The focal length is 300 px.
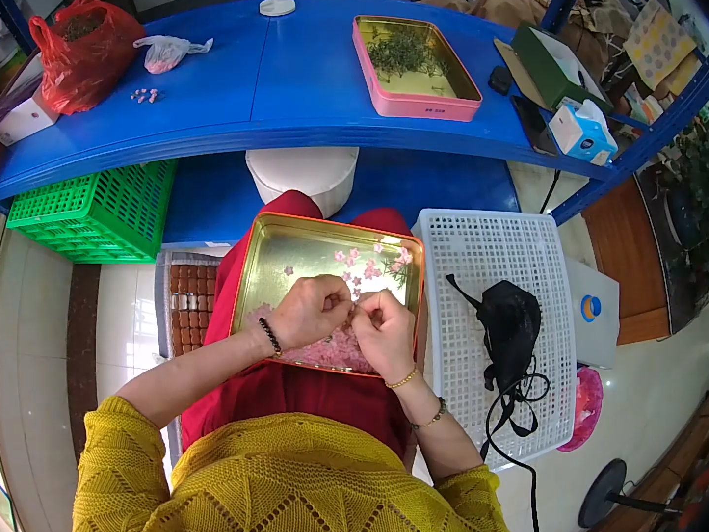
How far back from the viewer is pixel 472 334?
2.111 ft

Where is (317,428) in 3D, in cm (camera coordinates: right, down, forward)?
(-3.3, 16.9, 27.8)

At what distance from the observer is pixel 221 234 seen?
930 mm

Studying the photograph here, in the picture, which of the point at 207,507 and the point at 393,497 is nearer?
the point at 207,507

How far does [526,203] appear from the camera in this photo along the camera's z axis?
1.235m

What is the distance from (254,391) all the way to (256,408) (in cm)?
2.7

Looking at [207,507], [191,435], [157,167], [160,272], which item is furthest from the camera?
[157,167]

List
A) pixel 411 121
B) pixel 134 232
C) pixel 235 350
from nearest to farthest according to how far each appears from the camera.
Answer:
1. pixel 235 350
2. pixel 411 121
3. pixel 134 232

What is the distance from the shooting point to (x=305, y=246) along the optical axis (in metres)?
0.450

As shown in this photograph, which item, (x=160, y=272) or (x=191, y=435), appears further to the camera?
(x=160, y=272)

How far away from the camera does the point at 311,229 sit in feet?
1.492

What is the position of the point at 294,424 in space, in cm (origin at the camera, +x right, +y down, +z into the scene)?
(-5.7, 16.6, 28.0)

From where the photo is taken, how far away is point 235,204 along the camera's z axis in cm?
93.8

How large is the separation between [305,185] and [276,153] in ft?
0.416

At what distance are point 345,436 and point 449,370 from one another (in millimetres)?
392

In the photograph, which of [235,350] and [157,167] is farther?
[157,167]

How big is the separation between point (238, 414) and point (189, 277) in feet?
0.965

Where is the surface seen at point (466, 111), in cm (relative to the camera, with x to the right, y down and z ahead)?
(21.8, -28.2, 48.1)

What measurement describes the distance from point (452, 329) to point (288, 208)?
431mm

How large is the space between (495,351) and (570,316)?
32.7cm

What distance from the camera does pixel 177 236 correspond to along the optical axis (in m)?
0.932

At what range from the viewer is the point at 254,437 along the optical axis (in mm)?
261

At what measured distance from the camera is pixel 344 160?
30.84 inches
